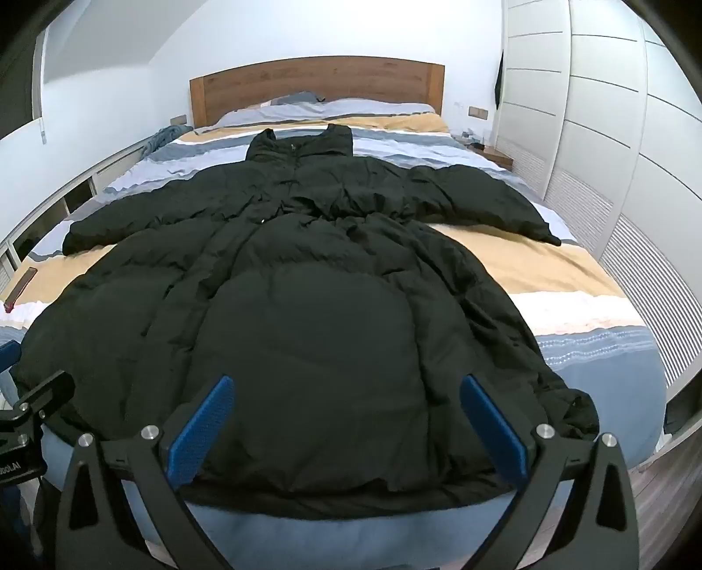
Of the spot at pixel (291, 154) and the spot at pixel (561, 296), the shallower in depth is the spot at pixel (561, 296).
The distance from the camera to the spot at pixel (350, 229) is 293 millimetres.
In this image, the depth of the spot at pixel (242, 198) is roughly 384 millimetres.
